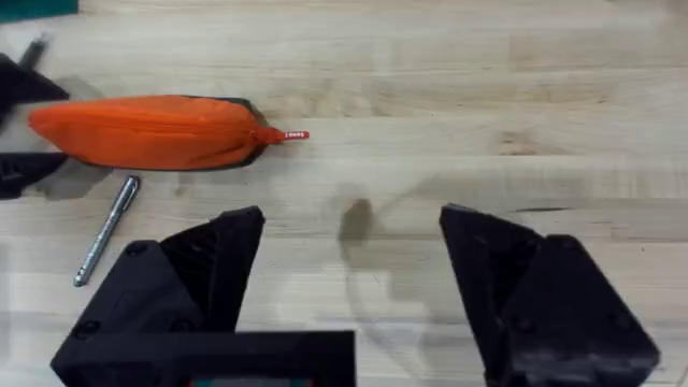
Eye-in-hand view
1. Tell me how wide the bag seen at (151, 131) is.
79 millimetres
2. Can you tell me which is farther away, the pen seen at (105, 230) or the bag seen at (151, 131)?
The pen
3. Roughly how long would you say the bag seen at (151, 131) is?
272 millimetres
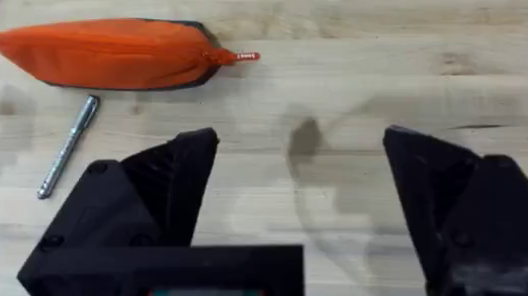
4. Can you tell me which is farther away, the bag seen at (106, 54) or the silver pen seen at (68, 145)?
The silver pen
